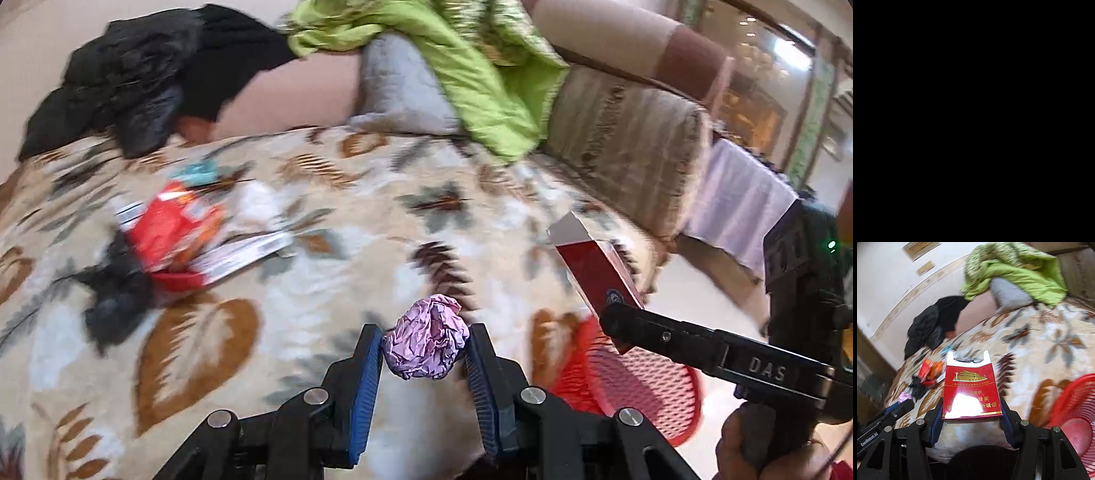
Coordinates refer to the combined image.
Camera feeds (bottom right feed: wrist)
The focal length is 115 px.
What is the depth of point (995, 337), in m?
0.467
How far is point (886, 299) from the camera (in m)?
0.795
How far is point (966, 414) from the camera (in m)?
0.095
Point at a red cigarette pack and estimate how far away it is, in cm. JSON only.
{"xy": [970, 390], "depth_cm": 11.0}
